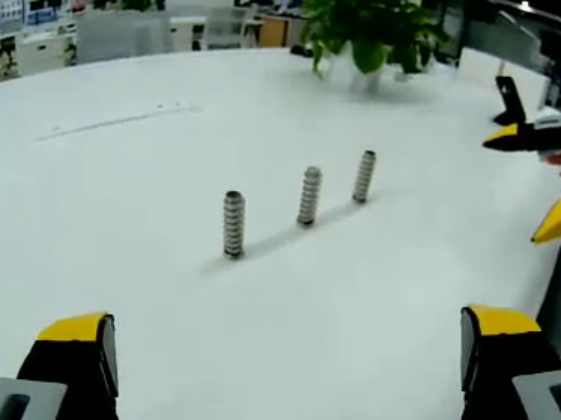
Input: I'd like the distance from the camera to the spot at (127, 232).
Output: 10.5 in
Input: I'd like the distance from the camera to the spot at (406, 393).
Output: 6.6 in
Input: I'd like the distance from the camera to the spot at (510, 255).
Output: 11.0 in
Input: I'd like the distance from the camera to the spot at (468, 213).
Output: 13.3 in
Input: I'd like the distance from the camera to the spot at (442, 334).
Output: 8.1 in
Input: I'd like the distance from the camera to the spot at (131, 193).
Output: 12.4 in
